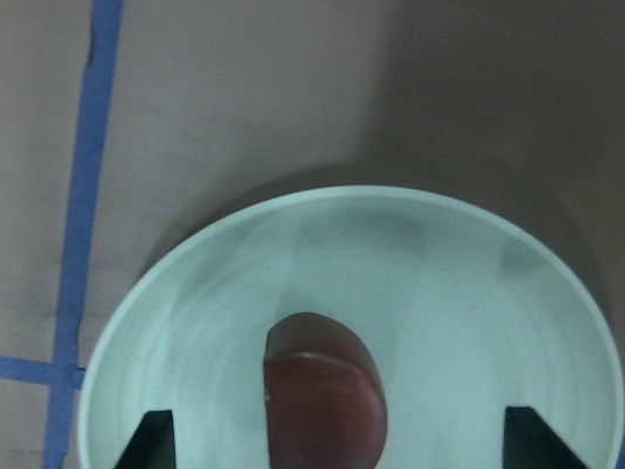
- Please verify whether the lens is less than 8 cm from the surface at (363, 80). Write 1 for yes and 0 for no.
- 0
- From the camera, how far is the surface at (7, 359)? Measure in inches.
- 8.3 in
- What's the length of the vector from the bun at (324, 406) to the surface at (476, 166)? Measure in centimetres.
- 10.0 cm
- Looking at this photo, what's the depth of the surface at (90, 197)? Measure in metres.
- 0.192 m
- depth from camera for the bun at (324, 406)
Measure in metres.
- 0.177 m
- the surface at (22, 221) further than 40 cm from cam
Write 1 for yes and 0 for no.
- 0
